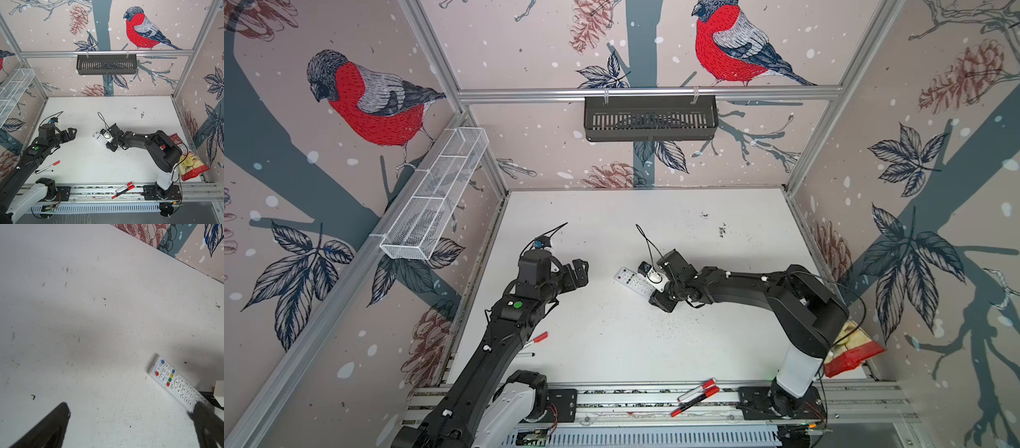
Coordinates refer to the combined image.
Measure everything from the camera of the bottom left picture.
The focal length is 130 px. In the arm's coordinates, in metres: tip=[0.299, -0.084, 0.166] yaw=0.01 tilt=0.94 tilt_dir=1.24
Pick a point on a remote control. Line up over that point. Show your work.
Remote control: pixel (171, 379)
Going straight down, the gripper lands at: (92, 400)
Offset right in the image ≈ 0.167 m
Offset up in the image ≈ 0.036 m
Image right, in the arm's axes = (cos(yaw), sin(yaw)) = (cos(0.01), sin(0.01)) = (1.000, 0.010)
Image up, in the arm's axes = (-sin(yaw), cos(yaw)) = (-0.010, 1.000)
Move = offset right × image right + offset up × image up = 0.167 × (1.000, 0.010) + 0.036 × (-0.010, 1.000) = (0.167, 0.038) m
Target = tip + move = (0.299, -0.084) + (0.167, 0.038) = (0.466, -0.046) m
Length of the move = √(0.167² + 0.038²) = 0.171 m
Lined up to begin with (within 0.02 m)? 0.171 ≥ 0.02, so no
